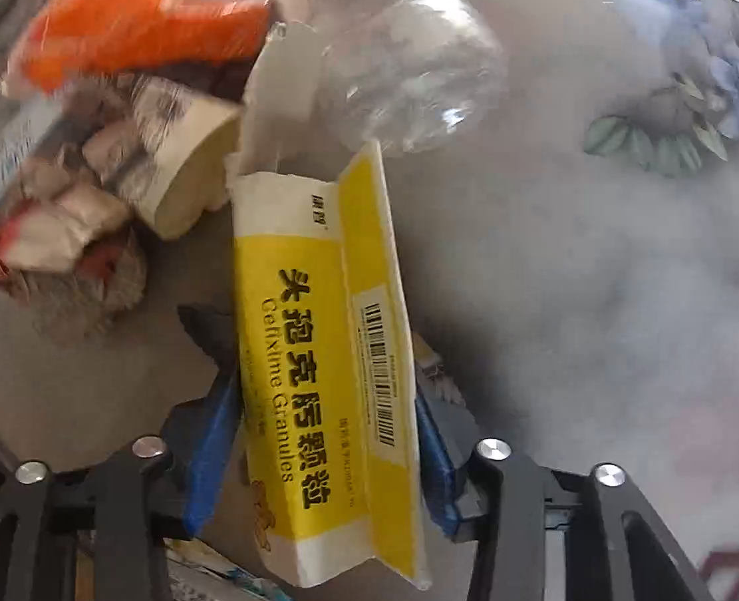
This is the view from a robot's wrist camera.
Operator: Which would the camera see as farther away: pixel (188, 182) or pixel (376, 43)?
(1) pixel (188, 182)
(2) pixel (376, 43)
Robot: 1
Operator: Can you tell how far pixel (9, 205) is from the camera?
(1) 7 centimeters
(2) 14 centimeters
Robot: 2
Operator: Say the depth of pixel (212, 262).
(1) 3 centimeters
(2) 1 centimeter
(3) 7 centimeters
(4) 15 centimeters
Robot: 4
Operator: how far away is pixel (573, 26) from the camera in this shot
(1) 14 centimeters
(2) 48 centimeters
(3) 26 centimeters
(4) 89 centimeters
Robot: 1
Operator: Which is nearest the camera out of pixel (14, 259) and pixel (638, 247)?
(1) pixel (14, 259)
(2) pixel (638, 247)
Robot: 1
